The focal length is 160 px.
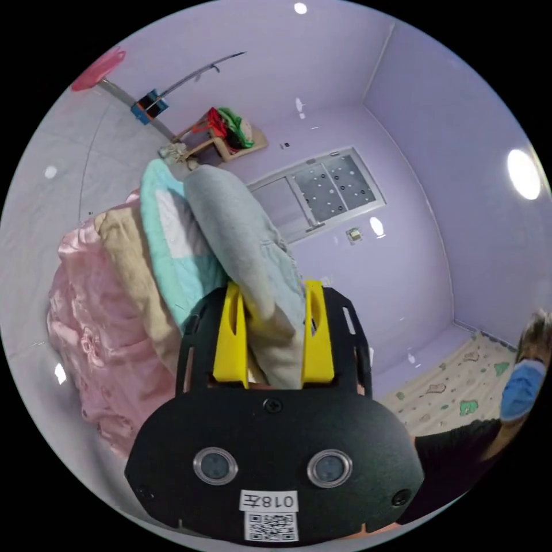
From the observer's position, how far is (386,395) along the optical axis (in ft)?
5.420

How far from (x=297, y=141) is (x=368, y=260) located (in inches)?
85.09

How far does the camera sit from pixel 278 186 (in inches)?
83.34

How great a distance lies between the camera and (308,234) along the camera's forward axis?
2128 millimetres

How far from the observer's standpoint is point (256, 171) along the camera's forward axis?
6.936 feet

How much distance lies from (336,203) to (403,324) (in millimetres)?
2146

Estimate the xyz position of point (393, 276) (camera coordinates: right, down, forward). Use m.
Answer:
(1.713, -0.068, 2.035)

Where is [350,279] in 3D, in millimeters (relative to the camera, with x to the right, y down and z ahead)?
(1016, -24, 2115)

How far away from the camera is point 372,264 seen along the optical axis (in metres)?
2.057

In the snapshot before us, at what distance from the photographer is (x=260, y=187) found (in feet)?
7.036

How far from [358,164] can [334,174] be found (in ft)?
1.539

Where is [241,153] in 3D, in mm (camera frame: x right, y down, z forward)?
(-535, -1909, 1939)

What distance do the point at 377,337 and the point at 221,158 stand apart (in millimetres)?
3776

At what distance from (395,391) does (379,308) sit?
1.310 m

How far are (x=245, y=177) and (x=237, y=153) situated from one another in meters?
0.416

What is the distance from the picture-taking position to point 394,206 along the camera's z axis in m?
1.919

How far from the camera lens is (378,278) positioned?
2.065 metres

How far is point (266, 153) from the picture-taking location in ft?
6.760
